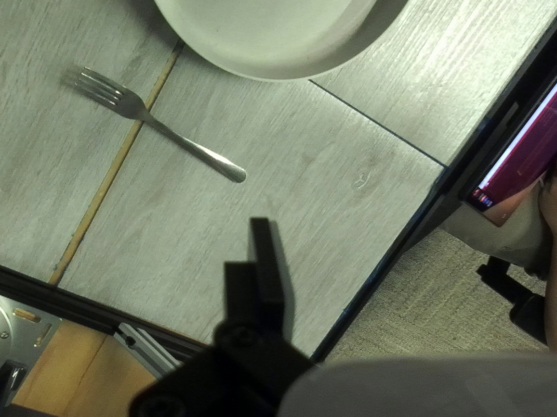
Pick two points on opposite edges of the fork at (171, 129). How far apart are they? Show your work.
Actual size ≈ 17.8 cm
Opposite edges: (78, 75), (246, 173)
Size in the image = √((246 - 78)² + (173 - 75)²) = 194 px
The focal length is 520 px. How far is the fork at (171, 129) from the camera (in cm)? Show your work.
Distance = focal length × actual size / size in the image = 520 × 17.8 / 194 = 47.7 cm
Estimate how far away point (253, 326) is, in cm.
10.8
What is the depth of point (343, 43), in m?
0.470
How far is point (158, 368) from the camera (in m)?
0.513
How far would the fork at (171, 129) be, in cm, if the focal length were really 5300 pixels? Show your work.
Distance = focal length × actual size / size in the image = 5300 × 17.8 / 194 = 486.3 cm
